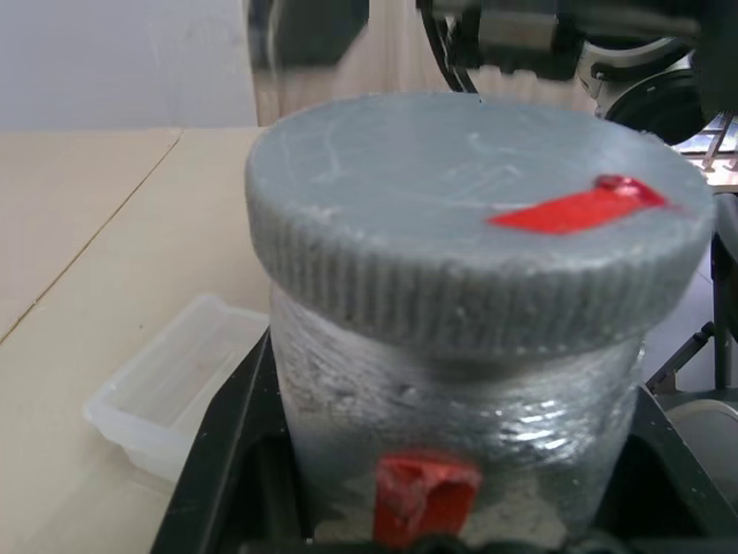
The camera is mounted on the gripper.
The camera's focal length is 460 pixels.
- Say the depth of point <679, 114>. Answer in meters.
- ~0.230 m
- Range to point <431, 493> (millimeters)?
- ~60 mm
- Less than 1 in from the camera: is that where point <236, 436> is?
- no
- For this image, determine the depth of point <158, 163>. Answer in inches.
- ~21.0 in
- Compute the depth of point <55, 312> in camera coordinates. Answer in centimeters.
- ~31.7 cm
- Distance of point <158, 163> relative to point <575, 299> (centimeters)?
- ~57.2 cm
